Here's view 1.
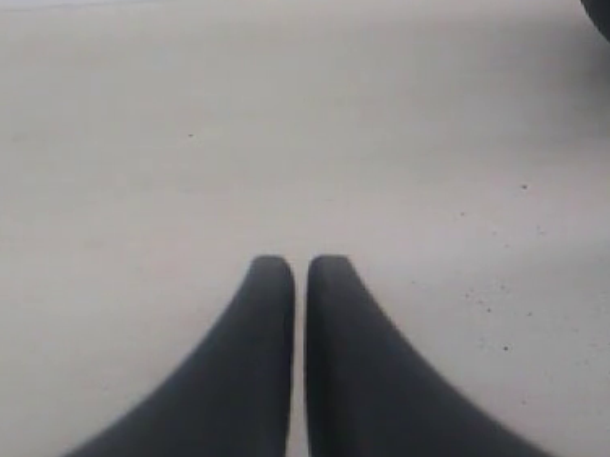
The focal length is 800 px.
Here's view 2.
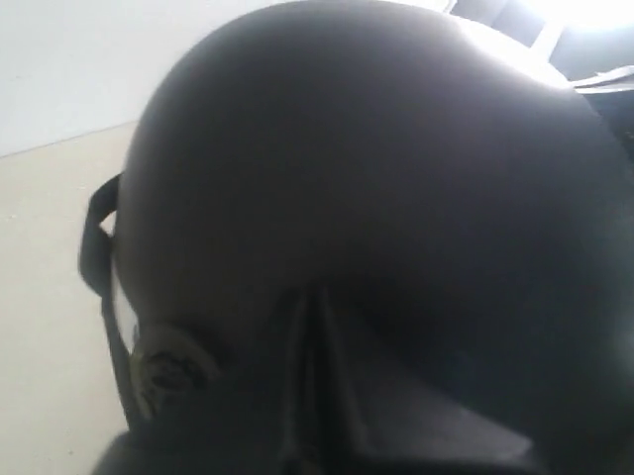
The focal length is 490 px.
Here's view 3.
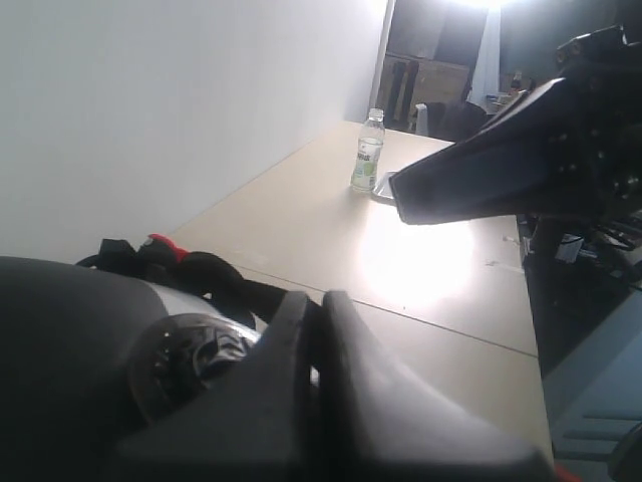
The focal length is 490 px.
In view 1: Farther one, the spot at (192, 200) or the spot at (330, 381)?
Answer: the spot at (192, 200)
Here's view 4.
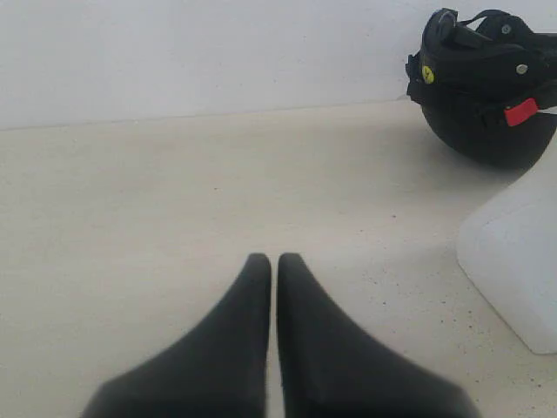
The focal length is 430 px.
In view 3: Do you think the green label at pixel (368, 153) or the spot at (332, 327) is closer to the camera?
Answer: the spot at (332, 327)
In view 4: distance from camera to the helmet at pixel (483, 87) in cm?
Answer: 41.5 cm
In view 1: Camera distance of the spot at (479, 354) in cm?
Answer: 36.0 cm
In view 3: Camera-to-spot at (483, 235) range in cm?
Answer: 79.4 cm
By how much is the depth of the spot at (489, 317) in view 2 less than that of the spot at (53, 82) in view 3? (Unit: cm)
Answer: 31.1 cm
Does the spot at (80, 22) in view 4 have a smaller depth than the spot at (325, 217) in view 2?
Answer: no
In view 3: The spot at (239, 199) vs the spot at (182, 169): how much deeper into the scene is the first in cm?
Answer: 16.3 cm
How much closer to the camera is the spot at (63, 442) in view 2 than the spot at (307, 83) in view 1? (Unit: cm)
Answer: 15.8 cm
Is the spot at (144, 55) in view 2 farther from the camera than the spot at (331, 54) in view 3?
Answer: no
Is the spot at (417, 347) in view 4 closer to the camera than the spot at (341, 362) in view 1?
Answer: no
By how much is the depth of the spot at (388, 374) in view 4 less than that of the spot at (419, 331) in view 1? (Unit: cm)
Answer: 31.0 cm
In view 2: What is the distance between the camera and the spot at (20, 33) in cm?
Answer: 55.1 cm
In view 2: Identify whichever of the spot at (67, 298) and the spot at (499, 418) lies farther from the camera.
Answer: the spot at (67, 298)
